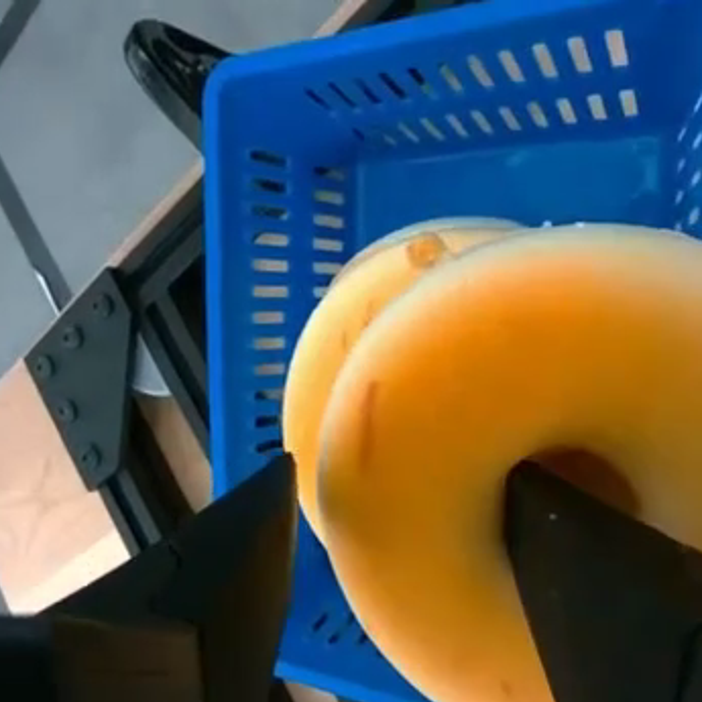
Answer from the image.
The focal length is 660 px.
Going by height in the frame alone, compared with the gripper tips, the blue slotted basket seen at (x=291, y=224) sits higher.
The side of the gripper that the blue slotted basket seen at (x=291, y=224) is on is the left.
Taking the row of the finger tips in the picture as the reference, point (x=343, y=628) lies below it.
